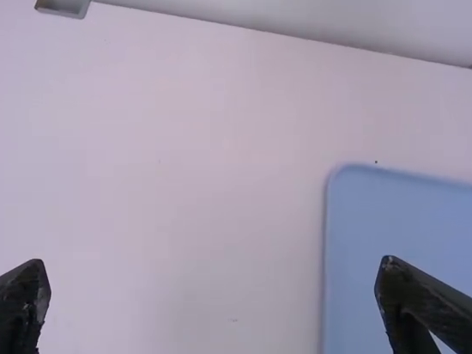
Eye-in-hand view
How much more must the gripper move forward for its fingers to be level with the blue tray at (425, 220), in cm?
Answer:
22.6 cm or so.
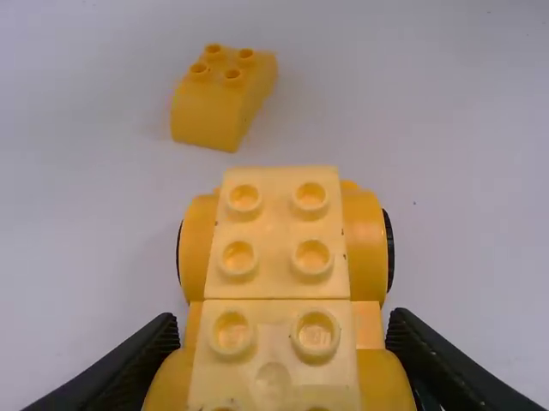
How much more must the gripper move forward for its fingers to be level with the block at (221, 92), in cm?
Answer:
8.1 cm or so.
